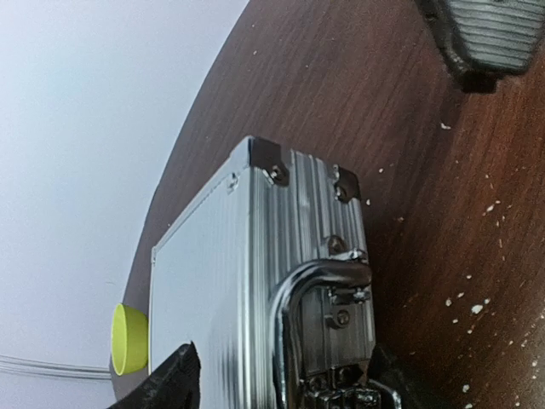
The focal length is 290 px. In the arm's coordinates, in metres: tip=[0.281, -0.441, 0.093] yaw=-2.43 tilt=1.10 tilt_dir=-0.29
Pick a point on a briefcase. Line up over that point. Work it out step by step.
Briefcase: at (261, 273)
Going straight down, the gripper lands at: (282, 361)
Offset right in the picture ≈ 0.002 m
Offset up in the picture ≈ 0.031 m
Picture right, in the arm's axes = (cos(yaw), sin(yaw)) = (cos(-2.43), sin(-2.43)) = (-0.757, -0.653)
Picture up, in the arm's axes = (-sin(yaw), cos(yaw)) = (0.653, -0.757)
Move = offset right × picture right + offset up × picture up = 0.002 × (-0.757, -0.653) + 0.031 × (0.653, -0.757) = (0.019, -0.025) m
Target = tip + move = (0.281, -0.441) + (0.019, -0.025) = (0.300, -0.466) m
Distance to move = √(0.019² + (-0.025)²) = 0.031 m
Lined up before moving (within 0.02 m)? 0.031 ≥ 0.02, so no
